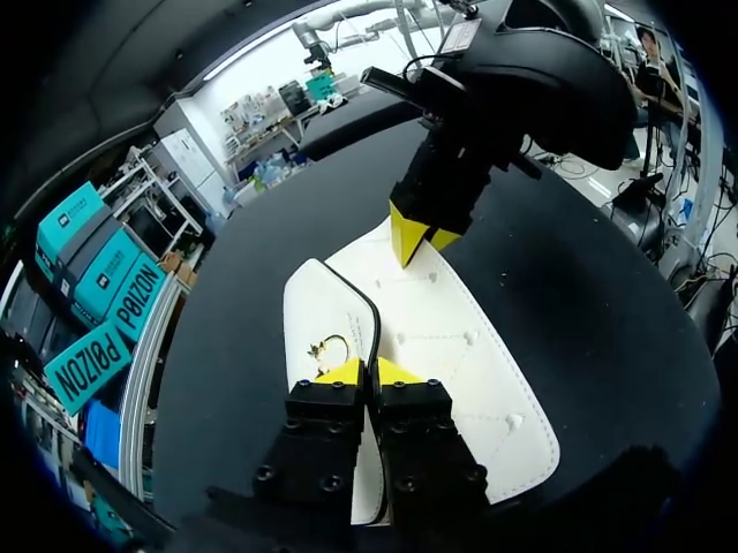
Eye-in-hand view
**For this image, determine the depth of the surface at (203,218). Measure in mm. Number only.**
3272

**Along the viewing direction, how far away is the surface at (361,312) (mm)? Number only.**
152

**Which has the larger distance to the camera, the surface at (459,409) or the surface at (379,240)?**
surface at (379,240)

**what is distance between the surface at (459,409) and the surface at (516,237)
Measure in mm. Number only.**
180

